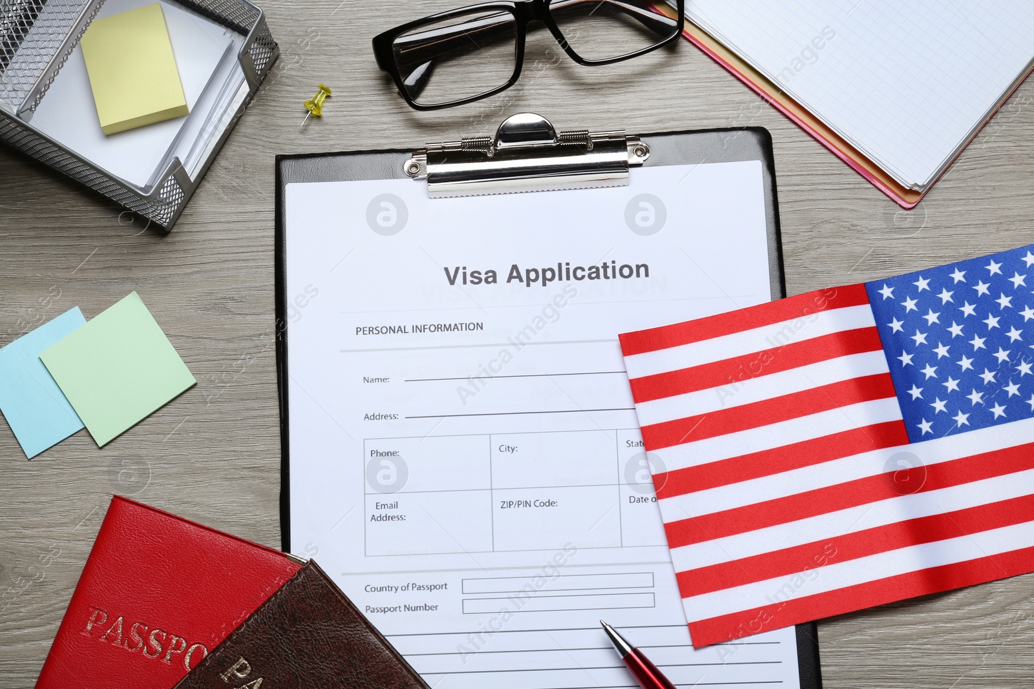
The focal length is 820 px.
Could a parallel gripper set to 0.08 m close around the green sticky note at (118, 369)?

yes

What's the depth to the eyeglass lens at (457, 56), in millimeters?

around 357 mm

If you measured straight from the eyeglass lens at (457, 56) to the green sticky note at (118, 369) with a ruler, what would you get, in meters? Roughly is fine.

around 0.20 m

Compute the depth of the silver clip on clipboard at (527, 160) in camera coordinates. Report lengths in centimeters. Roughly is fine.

around 34 cm

